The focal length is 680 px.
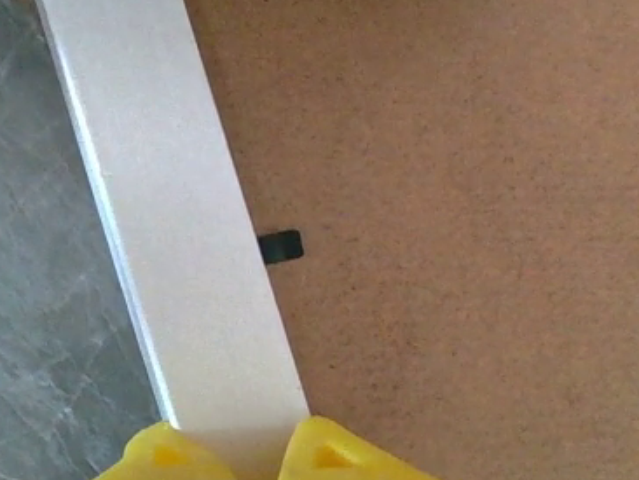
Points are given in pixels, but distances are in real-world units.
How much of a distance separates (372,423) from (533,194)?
6.7 centimetres

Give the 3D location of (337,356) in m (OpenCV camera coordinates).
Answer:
(0.004, 0.026, 0.155)

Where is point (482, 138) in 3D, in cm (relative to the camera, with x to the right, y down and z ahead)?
(3.9, -2.5, 16.6)

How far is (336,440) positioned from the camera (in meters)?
0.087

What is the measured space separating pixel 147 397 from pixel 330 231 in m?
0.056

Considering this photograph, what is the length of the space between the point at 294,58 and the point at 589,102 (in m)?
0.076

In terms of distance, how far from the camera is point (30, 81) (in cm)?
15.0

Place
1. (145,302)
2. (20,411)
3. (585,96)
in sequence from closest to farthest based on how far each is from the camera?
(145,302) < (20,411) < (585,96)

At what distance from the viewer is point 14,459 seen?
5.88 inches

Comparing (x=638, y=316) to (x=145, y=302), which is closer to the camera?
(x=145, y=302)

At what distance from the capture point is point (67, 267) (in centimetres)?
15.2

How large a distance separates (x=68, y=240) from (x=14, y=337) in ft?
0.081

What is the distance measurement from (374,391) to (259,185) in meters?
0.053

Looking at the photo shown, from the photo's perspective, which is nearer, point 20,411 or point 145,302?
point 145,302

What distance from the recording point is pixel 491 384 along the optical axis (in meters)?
0.165

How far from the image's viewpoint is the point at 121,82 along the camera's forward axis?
0.314 ft

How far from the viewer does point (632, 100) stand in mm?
176

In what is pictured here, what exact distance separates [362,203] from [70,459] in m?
0.088

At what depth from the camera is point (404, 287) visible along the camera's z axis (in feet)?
0.525

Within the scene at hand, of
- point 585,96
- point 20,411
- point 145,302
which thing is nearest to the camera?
point 145,302

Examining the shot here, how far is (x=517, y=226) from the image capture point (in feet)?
0.550

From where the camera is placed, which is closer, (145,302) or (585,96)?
(145,302)

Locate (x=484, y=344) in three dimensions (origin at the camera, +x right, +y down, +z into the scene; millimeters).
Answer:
(39, 24, 165)
